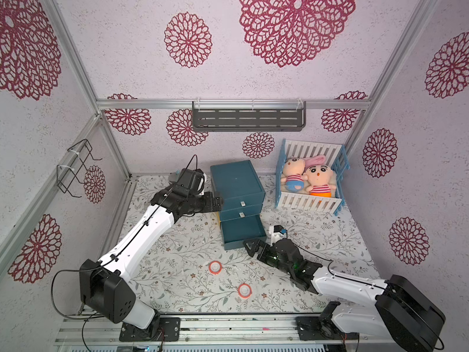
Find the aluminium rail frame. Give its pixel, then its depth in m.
(256, 333), 0.749 m
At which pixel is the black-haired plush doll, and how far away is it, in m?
(318, 174), 1.025 m
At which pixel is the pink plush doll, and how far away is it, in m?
(294, 169), 1.074 m
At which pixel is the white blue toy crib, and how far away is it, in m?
(309, 176), 1.043 m
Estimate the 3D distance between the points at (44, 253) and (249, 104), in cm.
93.2
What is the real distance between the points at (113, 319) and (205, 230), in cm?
61.0
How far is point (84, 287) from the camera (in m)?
0.437
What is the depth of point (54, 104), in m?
0.731
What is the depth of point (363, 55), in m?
0.831
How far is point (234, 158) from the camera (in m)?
1.227
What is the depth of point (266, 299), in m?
0.822
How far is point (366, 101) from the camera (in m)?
0.959
